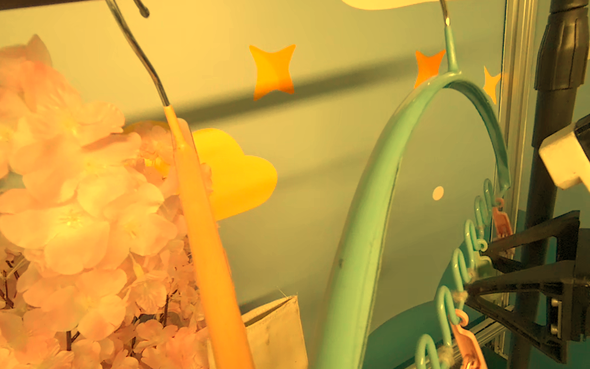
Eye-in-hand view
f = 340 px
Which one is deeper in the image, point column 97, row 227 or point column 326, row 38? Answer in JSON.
{"value": "point column 326, row 38"}

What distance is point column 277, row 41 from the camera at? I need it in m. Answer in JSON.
{"value_m": 0.438}

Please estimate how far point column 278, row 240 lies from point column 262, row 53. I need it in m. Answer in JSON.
{"value_m": 0.225}

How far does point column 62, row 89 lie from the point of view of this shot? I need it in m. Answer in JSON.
{"value_m": 0.153}

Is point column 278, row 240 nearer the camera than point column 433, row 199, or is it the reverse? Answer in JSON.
{"value": "point column 278, row 240"}

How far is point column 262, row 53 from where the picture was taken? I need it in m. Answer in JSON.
{"value_m": 0.434}

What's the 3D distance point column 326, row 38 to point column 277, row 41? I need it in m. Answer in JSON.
{"value_m": 0.066}

